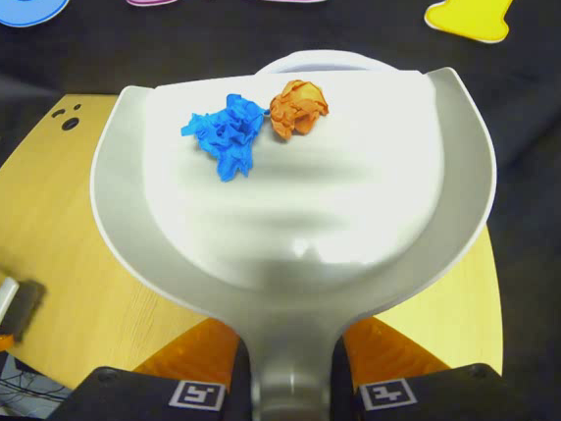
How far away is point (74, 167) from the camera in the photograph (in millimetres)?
547

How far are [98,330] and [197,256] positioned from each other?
358 mm

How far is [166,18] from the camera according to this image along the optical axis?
1.306 feet

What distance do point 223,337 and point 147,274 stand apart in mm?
44

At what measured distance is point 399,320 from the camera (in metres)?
0.381

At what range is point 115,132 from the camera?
15.6cm

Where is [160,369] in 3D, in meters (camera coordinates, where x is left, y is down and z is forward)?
(0.041, 0.064, 0.091)

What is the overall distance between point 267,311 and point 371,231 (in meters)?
0.072

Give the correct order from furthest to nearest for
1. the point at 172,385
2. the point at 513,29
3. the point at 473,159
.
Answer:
the point at 513,29 > the point at 473,159 > the point at 172,385

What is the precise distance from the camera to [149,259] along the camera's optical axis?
5.50 inches

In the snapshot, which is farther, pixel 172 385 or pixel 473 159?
pixel 473 159

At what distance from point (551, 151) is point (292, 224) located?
0.694m

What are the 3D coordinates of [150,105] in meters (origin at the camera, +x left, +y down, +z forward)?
(0.085, -0.074, 0.180)

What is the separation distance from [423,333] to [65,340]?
51.8 centimetres

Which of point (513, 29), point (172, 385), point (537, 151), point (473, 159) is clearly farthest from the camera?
point (537, 151)

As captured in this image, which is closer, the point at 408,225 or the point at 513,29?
the point at 408,225

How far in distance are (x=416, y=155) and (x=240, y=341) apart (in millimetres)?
142

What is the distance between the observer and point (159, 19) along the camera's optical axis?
15.75 inches

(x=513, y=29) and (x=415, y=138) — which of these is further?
(x=513, y=29)

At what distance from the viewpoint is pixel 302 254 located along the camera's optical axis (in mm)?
165

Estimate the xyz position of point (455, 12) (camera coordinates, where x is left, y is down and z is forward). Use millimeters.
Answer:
(-261, -320, 319)

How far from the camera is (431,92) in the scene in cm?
16.8

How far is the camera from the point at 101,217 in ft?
0.433
